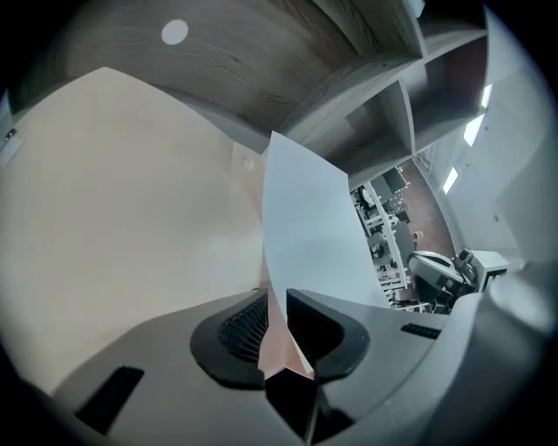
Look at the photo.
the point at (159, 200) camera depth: 8.4 centimeters
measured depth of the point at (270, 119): 27.4 centimeters
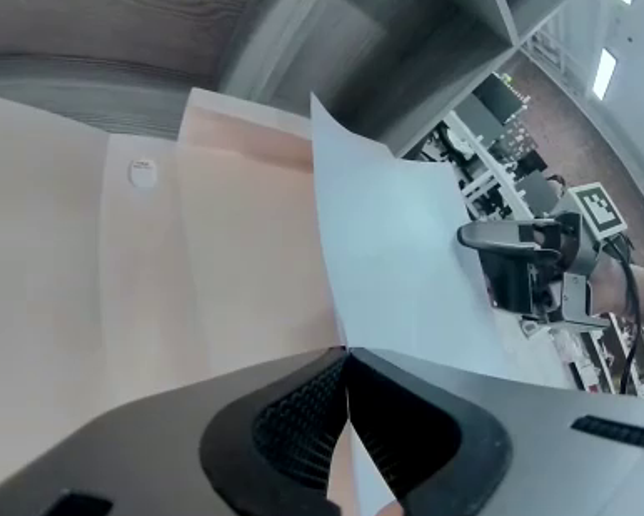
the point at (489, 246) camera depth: 22.7 centimeters
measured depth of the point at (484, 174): 188.0 centimeters
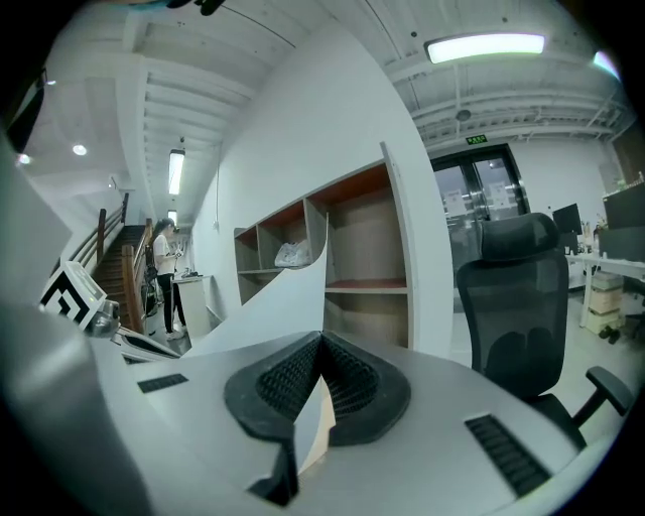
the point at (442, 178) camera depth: 212.6 centimeters
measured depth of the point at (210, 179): 197.5 centimeters
